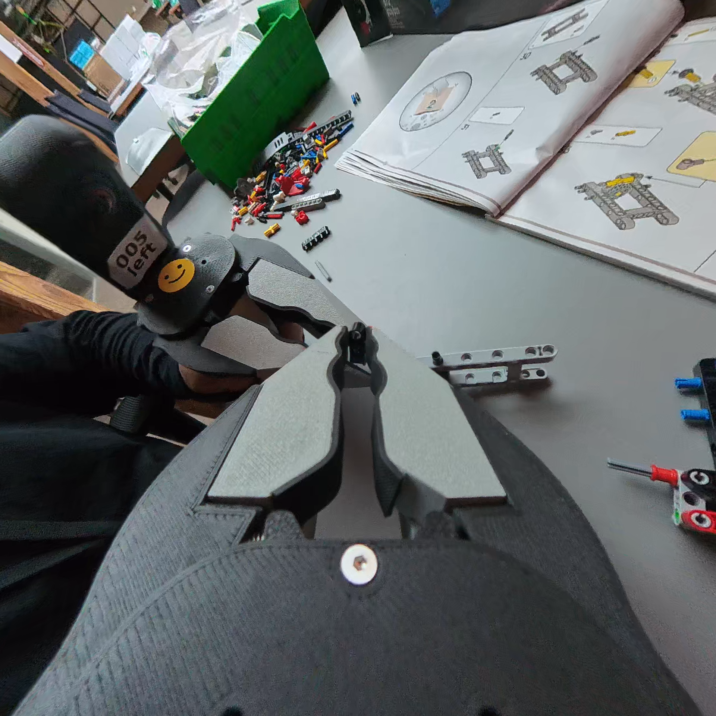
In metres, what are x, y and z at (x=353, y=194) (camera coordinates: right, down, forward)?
(-0.005, -0.198, 0.365)

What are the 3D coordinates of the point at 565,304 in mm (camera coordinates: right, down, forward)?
(135, -35, 196)

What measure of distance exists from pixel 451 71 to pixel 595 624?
19.25 inches

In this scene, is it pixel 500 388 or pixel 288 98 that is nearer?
pixel 500 388

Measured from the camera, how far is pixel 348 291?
12.06 inches

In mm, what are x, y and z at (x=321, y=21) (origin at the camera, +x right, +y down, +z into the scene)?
(-82, -759, 677)

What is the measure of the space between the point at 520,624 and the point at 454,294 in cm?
22.5

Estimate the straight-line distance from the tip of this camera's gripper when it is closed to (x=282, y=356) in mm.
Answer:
42

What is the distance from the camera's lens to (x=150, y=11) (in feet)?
15.927

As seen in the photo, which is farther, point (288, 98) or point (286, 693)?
point (288, 98)

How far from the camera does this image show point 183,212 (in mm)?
671

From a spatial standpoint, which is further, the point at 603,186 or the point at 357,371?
the point at 603,186

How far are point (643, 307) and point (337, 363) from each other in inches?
7.42

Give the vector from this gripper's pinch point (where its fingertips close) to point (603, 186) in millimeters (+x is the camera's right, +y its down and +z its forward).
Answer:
(171, -105, 56)

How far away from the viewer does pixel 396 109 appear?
1.255 feet

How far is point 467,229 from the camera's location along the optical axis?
26.0 cm

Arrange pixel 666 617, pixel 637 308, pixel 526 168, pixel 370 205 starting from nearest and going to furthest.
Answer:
pixel 666 617, pixel 637 308, pixel 526 168, pixel 370 205

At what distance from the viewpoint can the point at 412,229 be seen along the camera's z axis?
0.293 metres

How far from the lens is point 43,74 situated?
13.466 feet

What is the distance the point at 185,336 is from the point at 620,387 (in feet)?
0.814

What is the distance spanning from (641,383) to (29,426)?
1.597 feet

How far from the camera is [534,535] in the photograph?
0.058 meters

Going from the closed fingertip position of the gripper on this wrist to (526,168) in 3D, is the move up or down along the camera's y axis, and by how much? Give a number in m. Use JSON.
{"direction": "up", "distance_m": 0.135}

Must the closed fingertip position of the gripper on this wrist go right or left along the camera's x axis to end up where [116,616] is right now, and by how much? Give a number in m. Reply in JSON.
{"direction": "left", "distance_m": 0.037}

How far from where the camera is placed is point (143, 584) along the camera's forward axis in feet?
0.165

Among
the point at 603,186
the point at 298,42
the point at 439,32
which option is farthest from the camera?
the point at 298,42

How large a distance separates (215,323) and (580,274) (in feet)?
0.774
